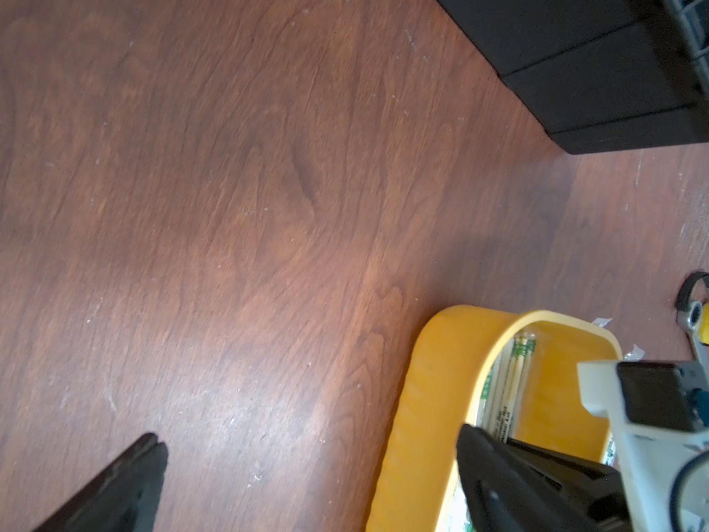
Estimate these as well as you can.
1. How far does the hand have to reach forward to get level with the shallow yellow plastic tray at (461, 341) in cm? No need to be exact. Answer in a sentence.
Moving straight along its axis, the tool tip reaches the level of the shallow yellow plastic tray after 9 cm.
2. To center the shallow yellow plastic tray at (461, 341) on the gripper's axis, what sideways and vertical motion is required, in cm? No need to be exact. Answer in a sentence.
The alignment correction needed for the shallow yellow plastic tray at (461, 341) in the end effector's frame is 9 cm right and 5 cm down.
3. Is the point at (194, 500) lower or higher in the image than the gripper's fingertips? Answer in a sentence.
In the image, the point at (194, 500) appears lower than the gripper's fingertips.
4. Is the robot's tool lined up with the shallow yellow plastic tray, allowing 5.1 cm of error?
nope
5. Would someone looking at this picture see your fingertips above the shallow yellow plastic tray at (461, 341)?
Nope.
